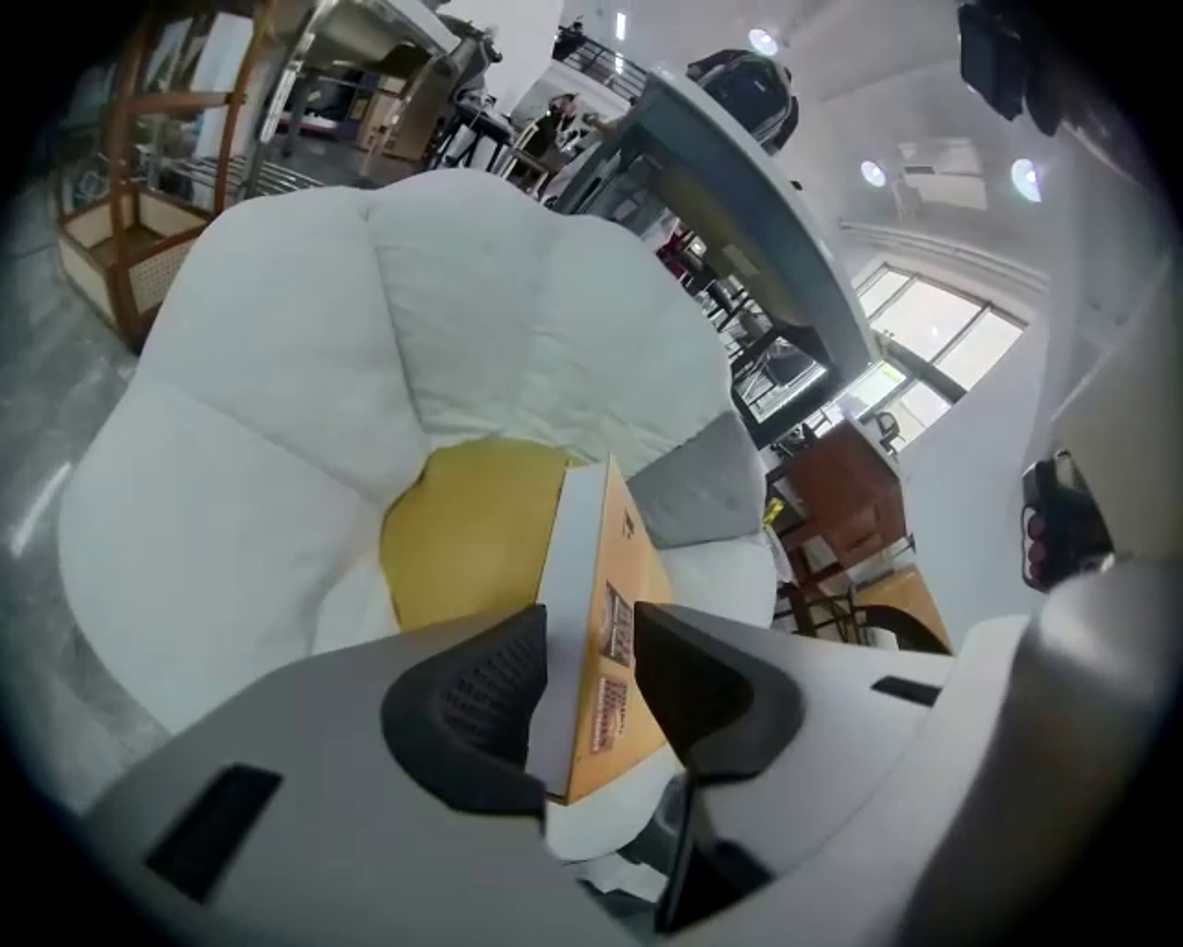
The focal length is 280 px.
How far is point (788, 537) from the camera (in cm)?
99.5
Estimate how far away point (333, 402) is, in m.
0.152
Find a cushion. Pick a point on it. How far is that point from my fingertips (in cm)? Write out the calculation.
Where the fingertips would meet: at (608, 594), depth: about 11.0 cm
Cushion: at (705, 491), depth: about 48.6 cm
Ahead = object depth - fingertip depth = 48.6 - 11.0 = 37.6 cm
Right of the fingertips: about 20.3 cm
Down from the fingertips: about -0.8 cm
Straight-line distance = sqrt(ahead^2 + right^2 + down^2) = sqrt(37.6^2 + 20.3^2 + (-0.8)^2) = 42.7 cm
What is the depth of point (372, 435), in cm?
18.4
